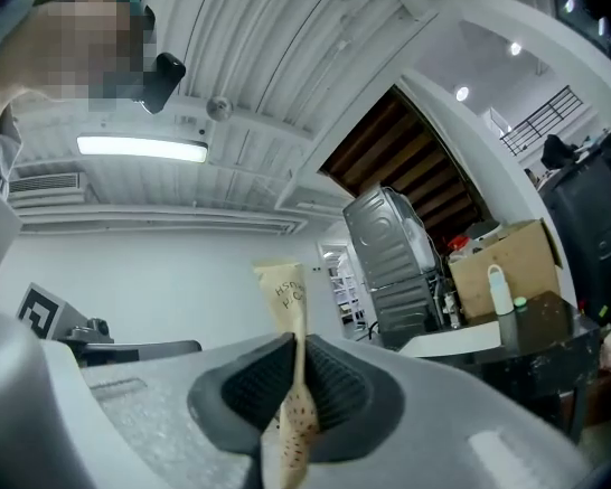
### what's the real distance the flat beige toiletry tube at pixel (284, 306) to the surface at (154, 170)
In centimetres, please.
239 cm

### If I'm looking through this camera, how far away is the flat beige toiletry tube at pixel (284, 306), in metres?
0.12 m

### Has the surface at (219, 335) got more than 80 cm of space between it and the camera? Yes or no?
yes

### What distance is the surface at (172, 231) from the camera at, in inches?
79 in

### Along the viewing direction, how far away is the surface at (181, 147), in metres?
1.11 m

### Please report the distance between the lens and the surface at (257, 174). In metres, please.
1.84 m

